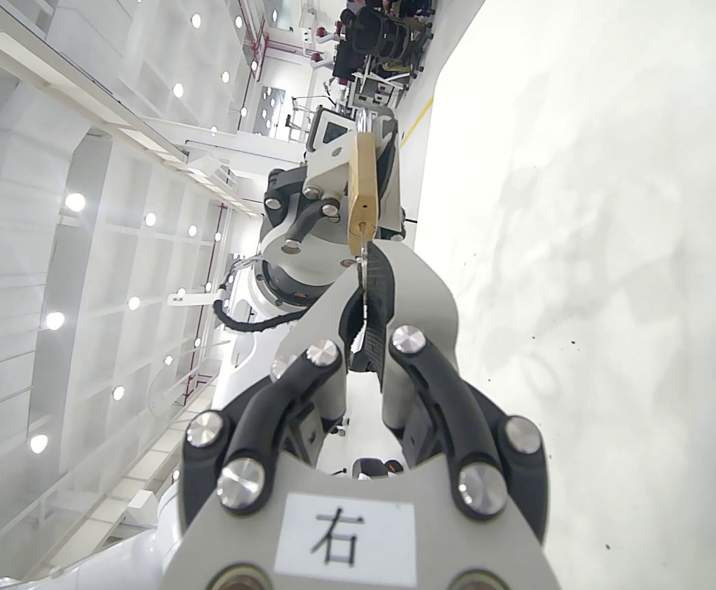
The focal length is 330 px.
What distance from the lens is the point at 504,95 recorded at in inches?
12.28

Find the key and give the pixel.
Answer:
(364, 239)

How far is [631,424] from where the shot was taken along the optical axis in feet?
0.528

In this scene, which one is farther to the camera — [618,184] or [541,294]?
[541,294]

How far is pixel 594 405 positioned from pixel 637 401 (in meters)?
0.028

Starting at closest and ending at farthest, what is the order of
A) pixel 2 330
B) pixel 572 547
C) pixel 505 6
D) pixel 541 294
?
pixel 572 547 → pixel 541 294 → pixel 505 6 → pixel 2 330

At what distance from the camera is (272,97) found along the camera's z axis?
5.666 metres

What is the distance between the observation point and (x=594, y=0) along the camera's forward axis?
0.196m

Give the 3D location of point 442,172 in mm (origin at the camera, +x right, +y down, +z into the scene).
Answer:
(129, -185, 471)

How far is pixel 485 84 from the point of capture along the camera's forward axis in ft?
1.166

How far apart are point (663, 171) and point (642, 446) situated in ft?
0.439

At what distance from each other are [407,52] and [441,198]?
4.785m

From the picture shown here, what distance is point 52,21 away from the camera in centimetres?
236.7

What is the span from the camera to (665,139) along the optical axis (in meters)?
0.150

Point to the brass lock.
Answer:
(360, 184)

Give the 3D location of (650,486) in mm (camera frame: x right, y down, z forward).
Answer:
(133, 88, 147)

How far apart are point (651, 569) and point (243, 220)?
6797 mm

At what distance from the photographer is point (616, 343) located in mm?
174

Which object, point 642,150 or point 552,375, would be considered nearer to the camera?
point 642,150
